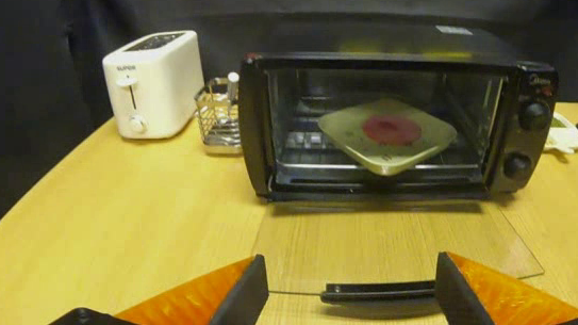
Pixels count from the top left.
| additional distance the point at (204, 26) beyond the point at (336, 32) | 27.4 cm. |
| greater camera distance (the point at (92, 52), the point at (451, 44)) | The point at (92, 52). |
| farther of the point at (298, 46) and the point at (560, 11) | The point at (560, 11). |
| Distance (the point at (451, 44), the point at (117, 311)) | 46.2 cm. |
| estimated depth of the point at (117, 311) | 26.0 cm. |
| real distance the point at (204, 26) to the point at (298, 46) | 44.7 cm. |
